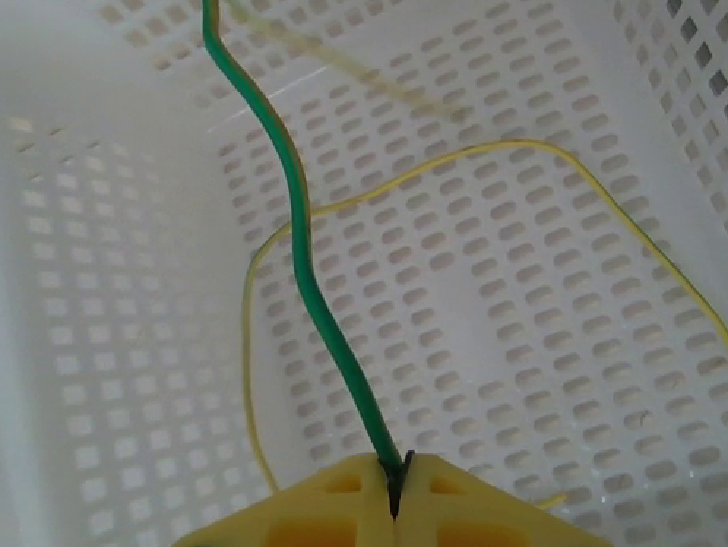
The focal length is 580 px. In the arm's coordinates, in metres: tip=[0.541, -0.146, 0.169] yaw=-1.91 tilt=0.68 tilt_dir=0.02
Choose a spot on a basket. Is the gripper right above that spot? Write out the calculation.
Basket: pixel (531, 348)
Spot straight below the gripper: (491, 421)
Gap right in the image ≈ 0.017 m
Gap up in the image ≈ 0.028 m
Image right, in the arm's axes = (cos(yaw), sin(yaw)) = (cos(-1.91), sin(-1.91)) = (-0.333, -0.943)
Image up, in the arm's axes = (-sin(yaw), cos(yaw)) = (0.943, -0.333)
Move = gap right * image right + gap up * image up = 0.017 * (-0.333, -0.943) + 0.028 * (0.943, -0.333) = (0.021, -0.025) m
Target = tip + move = (0.541, -0.146) + (0.021, -0.025) = (0.562, -0.171) m
Length of the move = sqrt(0.021^2 + (-0.025)^2) = 0.033 m
Lined up (within 0.02 m)? 0.033 >= 0.02, so no
